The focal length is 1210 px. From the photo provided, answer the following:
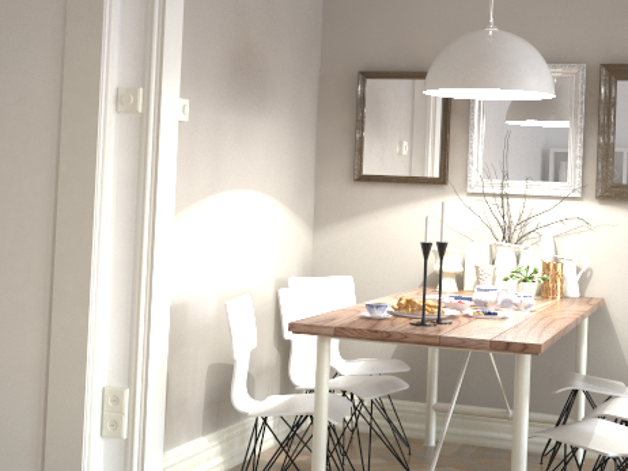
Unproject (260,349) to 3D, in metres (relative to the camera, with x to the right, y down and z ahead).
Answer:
(-0.25, 0.52, 5.58)

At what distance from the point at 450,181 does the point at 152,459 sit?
2.37 meters

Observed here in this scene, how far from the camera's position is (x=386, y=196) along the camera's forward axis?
6064 millimetres

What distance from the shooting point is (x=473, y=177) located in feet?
19.3

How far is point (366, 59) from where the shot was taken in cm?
608

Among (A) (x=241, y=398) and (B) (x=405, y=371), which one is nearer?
(A) (x=241, y=398)

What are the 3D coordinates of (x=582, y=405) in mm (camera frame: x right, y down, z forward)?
(1227, 773, 5617)

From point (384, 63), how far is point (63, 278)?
2.51 m

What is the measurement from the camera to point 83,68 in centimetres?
405

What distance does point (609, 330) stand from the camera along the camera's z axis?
18.8 ft

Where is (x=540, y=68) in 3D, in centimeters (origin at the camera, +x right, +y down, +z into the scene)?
(89, -66, 474)

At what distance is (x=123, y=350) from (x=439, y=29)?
2611 mm

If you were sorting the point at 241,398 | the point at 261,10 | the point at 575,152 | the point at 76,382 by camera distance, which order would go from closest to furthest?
1. the point at 76,382
2. the point at 241,398
3. the point at 261,10
4. the point at 575,152

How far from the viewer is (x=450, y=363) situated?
5982mm

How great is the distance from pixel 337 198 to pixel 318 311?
1.03 metres

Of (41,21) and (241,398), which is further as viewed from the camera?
(241,398)

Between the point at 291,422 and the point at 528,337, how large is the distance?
2.14 meters

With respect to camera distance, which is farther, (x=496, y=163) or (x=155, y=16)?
(x=496, y=163)

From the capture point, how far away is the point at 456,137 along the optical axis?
5939 mm

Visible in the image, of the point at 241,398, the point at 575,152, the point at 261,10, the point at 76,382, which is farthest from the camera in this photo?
the point at 575,152

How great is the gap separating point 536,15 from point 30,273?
2.89m

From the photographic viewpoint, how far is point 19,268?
4.15 metres

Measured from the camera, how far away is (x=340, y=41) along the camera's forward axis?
20.1 feet
